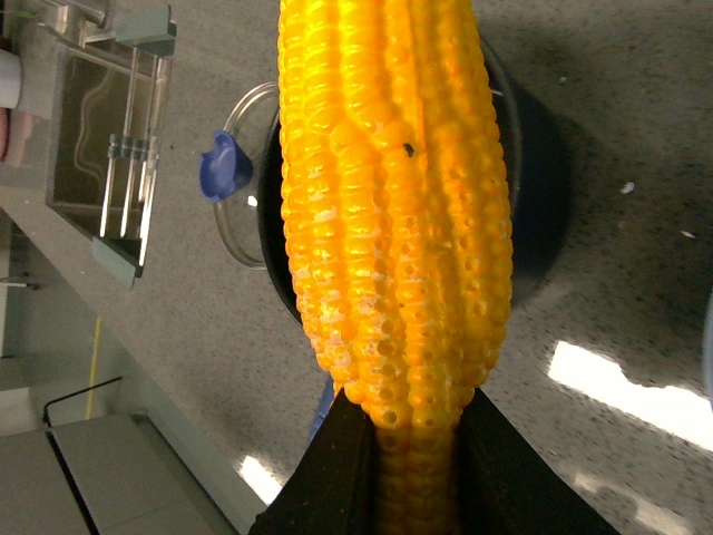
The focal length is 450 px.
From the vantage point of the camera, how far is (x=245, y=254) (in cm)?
43.2

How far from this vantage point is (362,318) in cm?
7.8

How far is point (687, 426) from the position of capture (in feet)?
0.650

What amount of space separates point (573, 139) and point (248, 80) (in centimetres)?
32.6

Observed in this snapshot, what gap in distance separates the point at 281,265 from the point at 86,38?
2.435 ft

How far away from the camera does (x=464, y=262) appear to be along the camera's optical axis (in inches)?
3.12

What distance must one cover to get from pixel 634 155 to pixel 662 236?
0.041 meters

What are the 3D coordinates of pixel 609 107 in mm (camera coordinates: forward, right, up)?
(219, 126, 82)

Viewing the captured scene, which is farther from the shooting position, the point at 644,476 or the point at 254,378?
the point at 254,378

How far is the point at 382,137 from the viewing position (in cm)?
7.7

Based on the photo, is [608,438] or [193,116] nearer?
[608,438]

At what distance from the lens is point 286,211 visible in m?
0.088

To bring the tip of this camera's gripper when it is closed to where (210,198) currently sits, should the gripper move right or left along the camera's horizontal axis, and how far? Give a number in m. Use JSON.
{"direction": "left", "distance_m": 0.133}

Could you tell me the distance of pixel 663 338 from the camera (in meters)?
0.204

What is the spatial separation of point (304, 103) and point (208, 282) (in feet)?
1.419

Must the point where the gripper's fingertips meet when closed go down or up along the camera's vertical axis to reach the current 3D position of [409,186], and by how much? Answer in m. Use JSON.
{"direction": "up", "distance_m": 0.037}

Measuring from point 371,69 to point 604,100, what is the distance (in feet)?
0.637

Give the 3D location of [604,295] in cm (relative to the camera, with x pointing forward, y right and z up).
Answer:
(22.0, 12.4, -1.1)

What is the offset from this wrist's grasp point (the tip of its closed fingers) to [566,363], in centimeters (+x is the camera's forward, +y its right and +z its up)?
(13.3, 10.3, -2.6)

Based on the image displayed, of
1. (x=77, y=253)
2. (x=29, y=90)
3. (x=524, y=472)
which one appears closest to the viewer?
(x=524, y=472)

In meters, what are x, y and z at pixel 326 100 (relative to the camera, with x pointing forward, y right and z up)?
(0.080, -0.005, 0.031)

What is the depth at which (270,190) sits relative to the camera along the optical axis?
0.898 ft

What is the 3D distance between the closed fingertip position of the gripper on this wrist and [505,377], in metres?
0.179

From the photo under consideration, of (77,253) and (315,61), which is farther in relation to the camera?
(77,253)

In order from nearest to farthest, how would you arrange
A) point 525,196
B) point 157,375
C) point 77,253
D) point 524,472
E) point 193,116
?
1. point 524,472
2. point 525,196
3. point 193,116
4. point 157,375
5. point 77,253

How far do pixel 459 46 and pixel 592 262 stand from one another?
178mm

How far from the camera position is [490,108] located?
8.7 centimetres
